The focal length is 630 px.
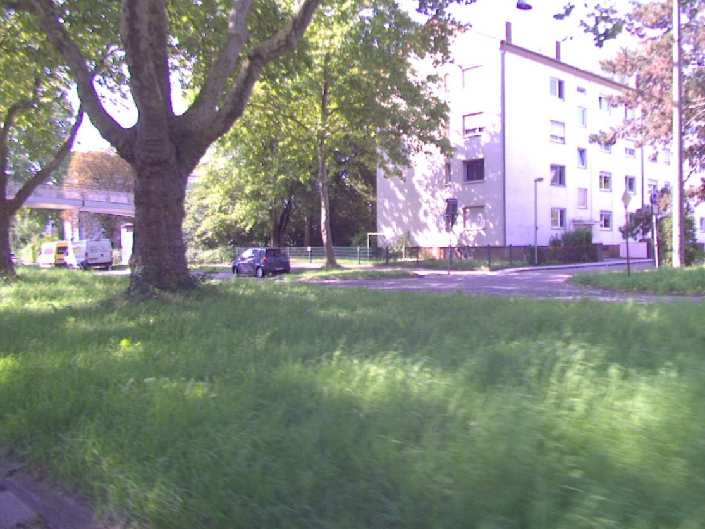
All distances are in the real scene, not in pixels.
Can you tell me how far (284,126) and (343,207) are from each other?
61.8ft

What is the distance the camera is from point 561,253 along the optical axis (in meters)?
34.7

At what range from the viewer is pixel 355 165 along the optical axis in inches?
1823

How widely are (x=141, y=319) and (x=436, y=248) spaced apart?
103ft

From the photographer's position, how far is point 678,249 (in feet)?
85.1

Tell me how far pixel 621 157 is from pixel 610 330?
4311 centimetres

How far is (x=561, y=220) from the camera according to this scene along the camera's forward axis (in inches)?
1571

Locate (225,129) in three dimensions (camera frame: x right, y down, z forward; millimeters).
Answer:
(-2232, -2347, 11630)

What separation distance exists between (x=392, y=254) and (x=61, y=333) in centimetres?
3400

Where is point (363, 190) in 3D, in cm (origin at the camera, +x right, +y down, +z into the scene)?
(117, -682, 5962)

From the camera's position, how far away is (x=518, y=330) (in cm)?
687

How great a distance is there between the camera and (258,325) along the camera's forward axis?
25.5 ft

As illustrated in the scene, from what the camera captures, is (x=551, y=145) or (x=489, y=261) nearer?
(x=489, y=261)

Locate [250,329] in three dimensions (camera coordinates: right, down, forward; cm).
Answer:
(-125, 79, 817)

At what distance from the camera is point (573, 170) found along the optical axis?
4068cm

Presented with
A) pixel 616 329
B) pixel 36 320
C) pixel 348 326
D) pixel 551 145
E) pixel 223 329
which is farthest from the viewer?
pixel 551 145

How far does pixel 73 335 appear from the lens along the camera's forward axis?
8321mm

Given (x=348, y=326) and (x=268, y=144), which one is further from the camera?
(x=268, y=144)

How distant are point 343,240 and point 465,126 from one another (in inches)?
679

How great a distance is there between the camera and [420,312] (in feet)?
28.3

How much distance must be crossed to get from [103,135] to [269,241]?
4572 cm

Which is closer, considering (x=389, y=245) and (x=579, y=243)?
(x=579, y=243)

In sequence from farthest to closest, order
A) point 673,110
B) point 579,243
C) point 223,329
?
point 579,243
point 673,110
point 223,329
